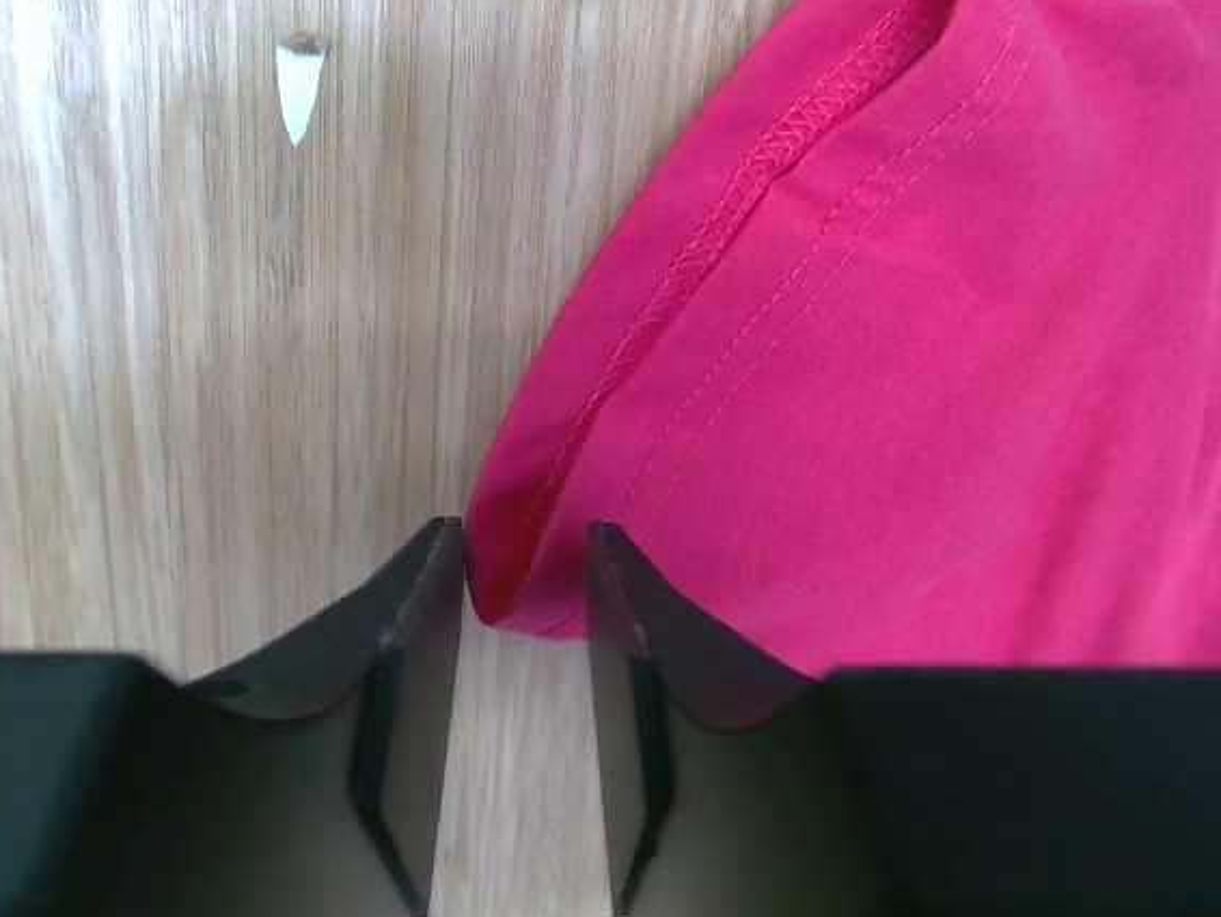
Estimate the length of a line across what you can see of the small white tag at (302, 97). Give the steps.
True span ~ 1.4 cm
Edges: (302, 35), (302, 137)
Span in pixels = 137 - 35 = 102 px
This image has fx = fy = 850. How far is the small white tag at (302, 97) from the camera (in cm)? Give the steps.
Depth = focal length * true span / span in pixels = 850 * 1.4 / 102 = 11.7 cm
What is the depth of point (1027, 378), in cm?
17.8
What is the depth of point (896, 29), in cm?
14.2
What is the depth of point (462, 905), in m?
0.190
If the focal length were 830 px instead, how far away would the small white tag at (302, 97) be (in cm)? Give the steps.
Depth = focal length * true span / span in pixels = 830 * 1.4 / 102 = 11.4 cm
